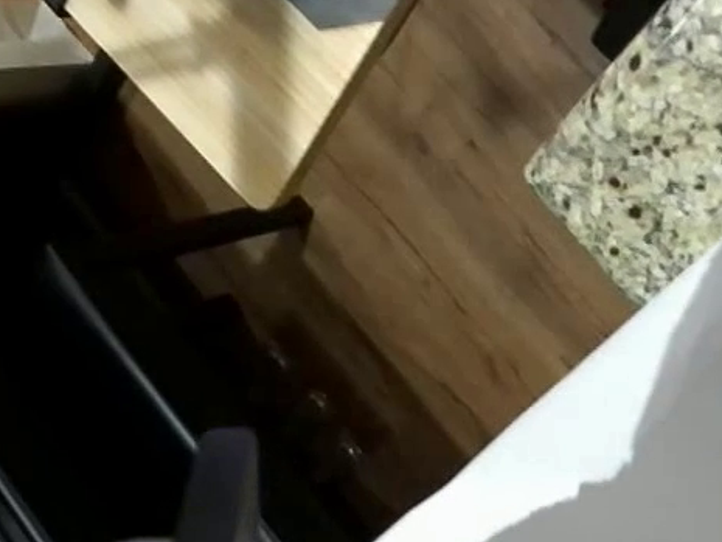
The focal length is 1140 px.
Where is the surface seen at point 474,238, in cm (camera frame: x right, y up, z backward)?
(16.2, 4.5, -163.5)

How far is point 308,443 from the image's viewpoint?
1.834 meters

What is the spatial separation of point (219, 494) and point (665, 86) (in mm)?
437

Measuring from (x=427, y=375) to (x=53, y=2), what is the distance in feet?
3.195

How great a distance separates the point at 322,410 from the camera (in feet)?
5.979

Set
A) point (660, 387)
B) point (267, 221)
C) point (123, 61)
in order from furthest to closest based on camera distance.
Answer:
point (267, 221) > point (123, 61) > point (660, 387)

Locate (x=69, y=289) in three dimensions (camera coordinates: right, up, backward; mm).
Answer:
(-363, -25, -1420)

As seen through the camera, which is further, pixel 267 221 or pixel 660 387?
pixel 267 221

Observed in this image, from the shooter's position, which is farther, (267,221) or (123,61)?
(267,221)

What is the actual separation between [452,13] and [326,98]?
2.904 feet

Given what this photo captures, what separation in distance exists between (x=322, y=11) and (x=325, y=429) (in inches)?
45.56

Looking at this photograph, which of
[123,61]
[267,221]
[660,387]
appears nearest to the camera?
[660,387]

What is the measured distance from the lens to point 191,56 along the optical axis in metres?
0.814

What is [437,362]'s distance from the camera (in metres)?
1.712

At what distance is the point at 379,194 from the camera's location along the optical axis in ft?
5.675

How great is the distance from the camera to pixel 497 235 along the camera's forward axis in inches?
63.44

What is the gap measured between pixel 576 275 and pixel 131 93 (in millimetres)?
943

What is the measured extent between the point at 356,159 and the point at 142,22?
0.923 meters

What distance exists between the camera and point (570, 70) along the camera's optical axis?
1495 mm

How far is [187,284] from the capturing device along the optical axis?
6.369 feet

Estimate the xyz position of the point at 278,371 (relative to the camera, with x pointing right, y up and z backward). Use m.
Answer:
(-0.138, -0.171, -1.900)

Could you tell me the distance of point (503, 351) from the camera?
5.365ft
